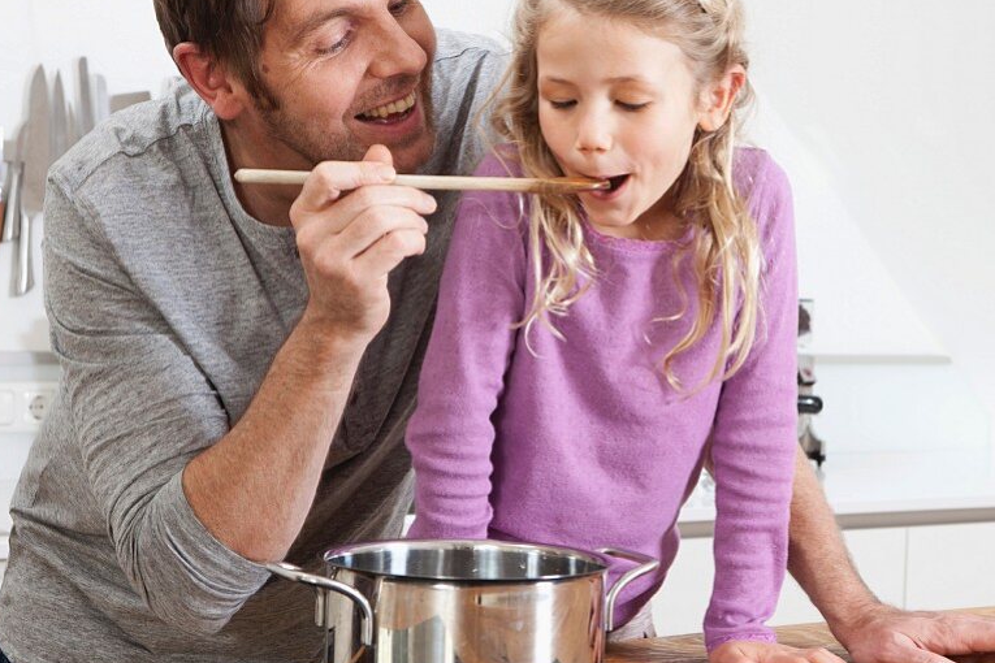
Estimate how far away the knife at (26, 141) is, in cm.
255.3
